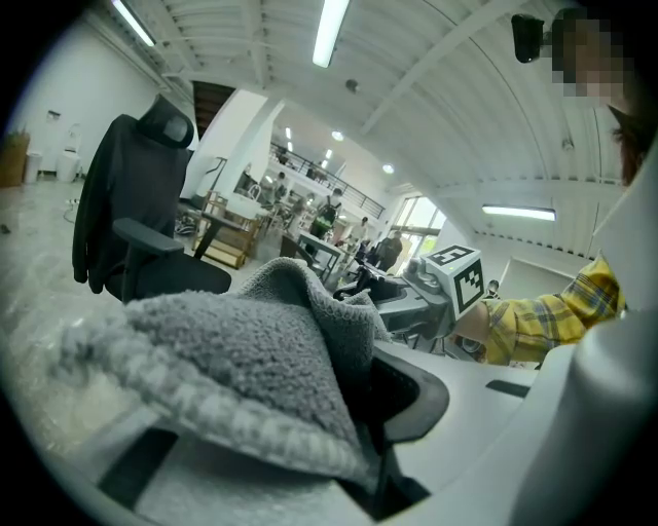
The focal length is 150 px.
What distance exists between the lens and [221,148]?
7.118 ft

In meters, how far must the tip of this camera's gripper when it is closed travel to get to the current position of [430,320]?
0.121

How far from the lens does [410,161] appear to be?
8.242ft

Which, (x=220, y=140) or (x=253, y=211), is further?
(x=220, y=140)

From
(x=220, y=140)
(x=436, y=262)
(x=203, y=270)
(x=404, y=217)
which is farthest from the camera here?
(x=404, y=217)

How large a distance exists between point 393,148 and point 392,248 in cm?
194.9

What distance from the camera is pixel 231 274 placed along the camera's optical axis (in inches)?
63.68

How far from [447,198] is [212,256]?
4491mm

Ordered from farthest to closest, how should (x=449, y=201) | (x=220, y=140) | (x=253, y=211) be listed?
(x=449, y=201) > (x=220, y=140) > (x=253, y=211)

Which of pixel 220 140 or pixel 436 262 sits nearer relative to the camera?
pixel 436 262

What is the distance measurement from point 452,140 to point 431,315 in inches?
105.41

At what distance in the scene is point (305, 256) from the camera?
180.4 centimetres

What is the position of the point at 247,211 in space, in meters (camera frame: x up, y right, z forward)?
(0.634, -1.059, 1.679)

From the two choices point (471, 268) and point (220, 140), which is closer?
point (471, 268)

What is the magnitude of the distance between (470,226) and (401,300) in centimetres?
485.6

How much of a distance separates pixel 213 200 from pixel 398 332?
2.337m

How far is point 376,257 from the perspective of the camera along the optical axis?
3.207 metres

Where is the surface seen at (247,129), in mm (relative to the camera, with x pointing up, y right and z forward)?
(2051, -1346, 1755)

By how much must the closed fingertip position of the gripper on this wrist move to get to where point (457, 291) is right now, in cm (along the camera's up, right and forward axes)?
(2.1, 13.3, 4.3)

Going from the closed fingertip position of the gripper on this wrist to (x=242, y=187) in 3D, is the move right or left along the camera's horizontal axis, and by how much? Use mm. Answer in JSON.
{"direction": "left", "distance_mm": 1835}

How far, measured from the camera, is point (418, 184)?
2702mm

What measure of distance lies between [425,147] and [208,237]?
9.909 feet

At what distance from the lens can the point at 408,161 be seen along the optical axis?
98.58 inches

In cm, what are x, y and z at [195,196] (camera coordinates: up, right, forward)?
(122.4, -254.1, 214.9)

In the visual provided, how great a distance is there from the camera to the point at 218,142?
2020 mm

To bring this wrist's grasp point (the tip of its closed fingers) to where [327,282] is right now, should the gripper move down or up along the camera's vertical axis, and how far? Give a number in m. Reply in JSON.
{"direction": "down", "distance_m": 0.261}

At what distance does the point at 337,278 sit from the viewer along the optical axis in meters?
2.745
